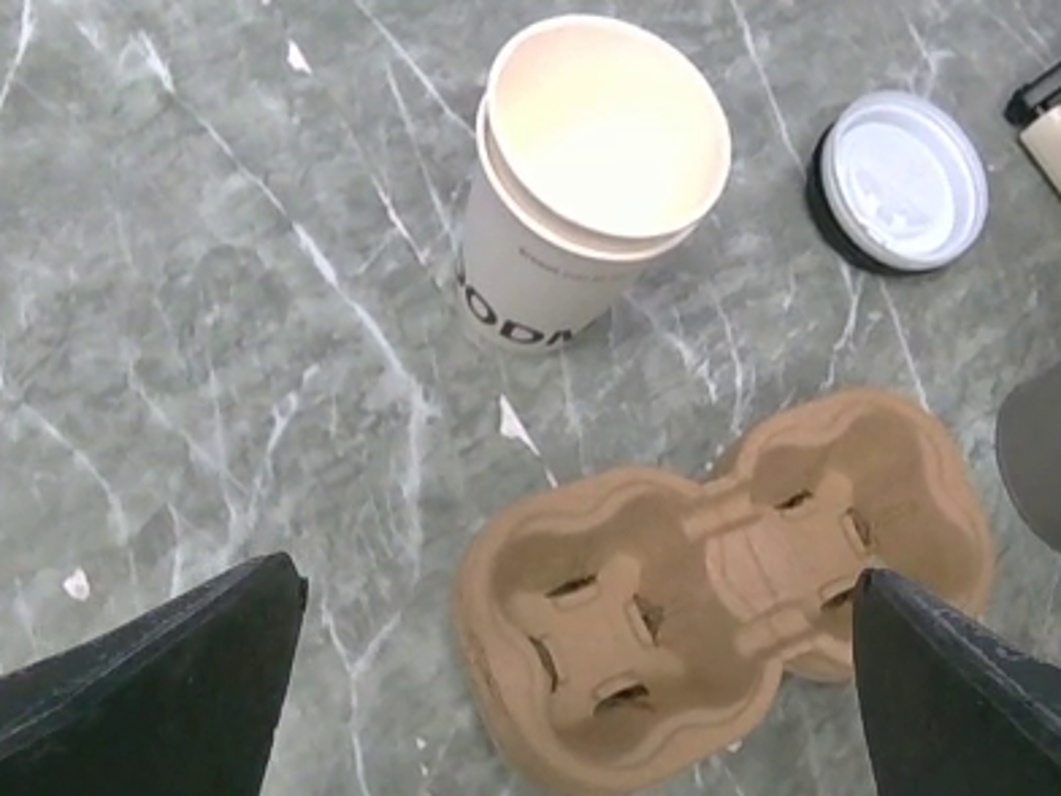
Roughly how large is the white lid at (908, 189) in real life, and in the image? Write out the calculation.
True size ≈ 9.2 cm
Opposite edges: (863, 98), (944, 260)
Size in pixels = sqrt((944 - 863)^2 + (260 - 98)^2) = 181 px
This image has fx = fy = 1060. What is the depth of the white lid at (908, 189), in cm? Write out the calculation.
Distance from the camera = focal length * true size / size in pixels = 1060 * 9.2 / 181 = 53.9 cm
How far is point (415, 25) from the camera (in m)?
0.505
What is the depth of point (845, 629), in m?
0.403
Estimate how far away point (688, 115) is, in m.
0.379
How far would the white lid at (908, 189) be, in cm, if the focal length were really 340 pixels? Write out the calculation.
Distance from the camera = focal length * true size / size in pixels = 340 * 9.2 / 181 = 17.3 cm
